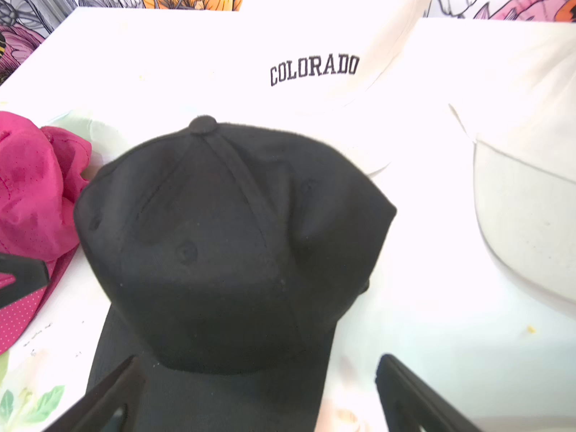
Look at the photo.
farther one between the point at (247, 28) and the point at (12, 268): The point at (247, 28).
greater camera distance (the point at (196, 405), the point at (520, 107)): The point at (520, 107).
range to the stiffer brim at (220, 404): 150 mm.
estimated 3D distance, the point at (325, 337) to the stiffer brim at (220, 404): 81 mm.
estimated depth of the point at (507, 337): 175 mm.
measured depth of the point at (325, 337): 172 mm.
